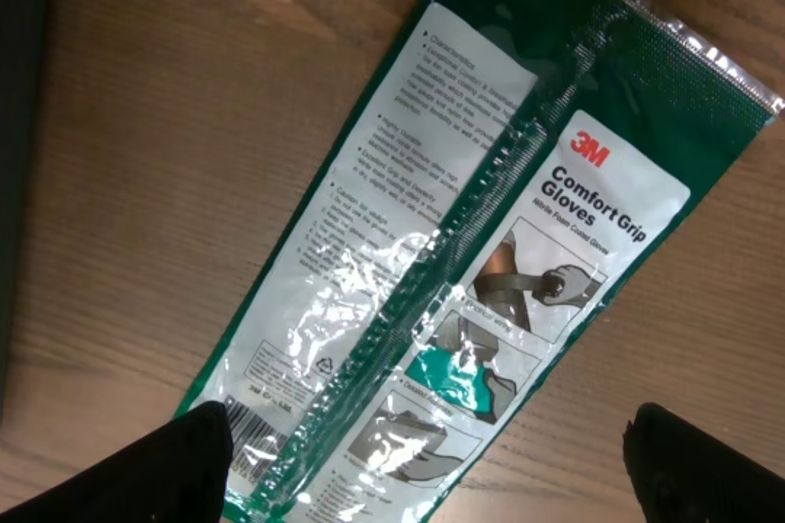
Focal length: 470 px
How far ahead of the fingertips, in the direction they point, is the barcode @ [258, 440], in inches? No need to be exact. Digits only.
4
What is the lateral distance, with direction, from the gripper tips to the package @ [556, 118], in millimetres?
right: 50
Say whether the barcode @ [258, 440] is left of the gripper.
yes
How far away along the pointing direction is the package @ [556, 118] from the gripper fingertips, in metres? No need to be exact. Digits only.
0.11
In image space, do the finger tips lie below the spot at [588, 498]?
no
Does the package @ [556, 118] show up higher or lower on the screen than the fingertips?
higher
